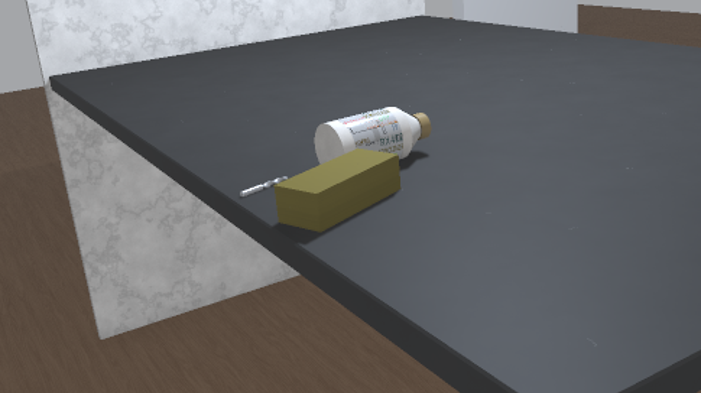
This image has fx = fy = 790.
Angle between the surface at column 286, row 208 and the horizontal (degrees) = 90
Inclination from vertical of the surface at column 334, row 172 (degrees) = 90
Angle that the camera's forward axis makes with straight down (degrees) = 70
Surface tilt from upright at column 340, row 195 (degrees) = 0
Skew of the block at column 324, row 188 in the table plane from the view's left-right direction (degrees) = 51
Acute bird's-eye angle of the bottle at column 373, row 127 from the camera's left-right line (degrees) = 34
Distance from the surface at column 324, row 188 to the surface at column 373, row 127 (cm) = 15
